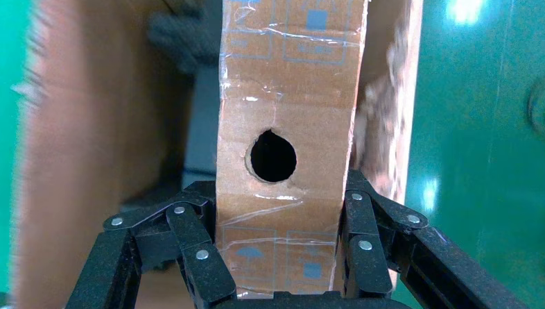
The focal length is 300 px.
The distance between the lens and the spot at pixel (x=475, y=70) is 426 millimetres.
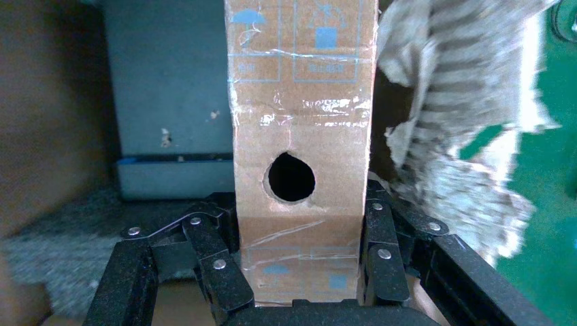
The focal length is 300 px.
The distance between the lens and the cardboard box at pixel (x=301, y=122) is 108 millimetres.
